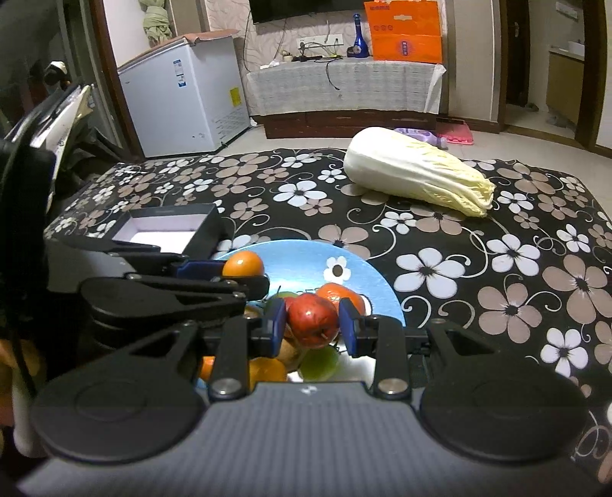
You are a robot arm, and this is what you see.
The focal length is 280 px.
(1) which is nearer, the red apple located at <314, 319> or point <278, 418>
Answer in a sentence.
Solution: That would be point <278, 418>.
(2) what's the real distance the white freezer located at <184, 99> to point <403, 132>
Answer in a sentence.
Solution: It's about 143.4 cm.
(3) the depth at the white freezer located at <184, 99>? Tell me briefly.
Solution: Roughly 163.7 cm.
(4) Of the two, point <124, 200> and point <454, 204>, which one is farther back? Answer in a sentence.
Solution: Point <124, 200> lies farther out.
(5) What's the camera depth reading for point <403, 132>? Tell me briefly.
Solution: Close to 150.0 cm.
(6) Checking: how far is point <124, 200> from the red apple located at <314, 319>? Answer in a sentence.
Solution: It's about 56.0 cm.
